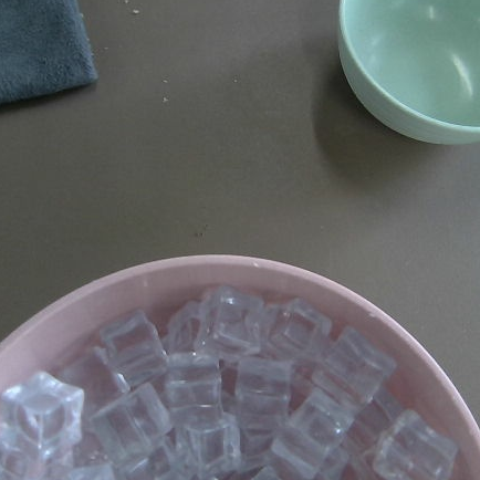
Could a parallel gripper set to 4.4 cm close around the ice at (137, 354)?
Yes
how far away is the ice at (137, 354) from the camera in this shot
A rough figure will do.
21 cm
